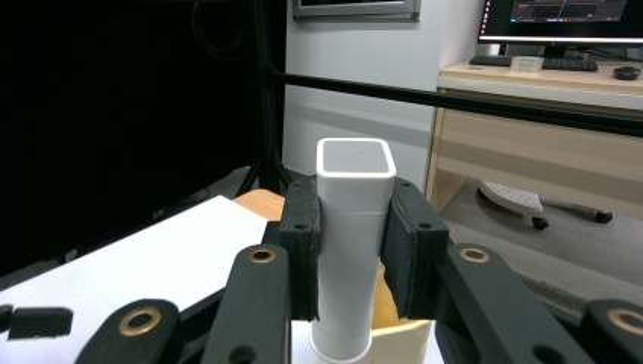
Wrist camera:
camera depth of pixel 580,76 - 43.4 in
closer to camera (pixel 375,191 vs pixel 429,52) - pixel 375,191
camera proximity pixel 351,152 vs pixel 220,228 - pixel 351,152
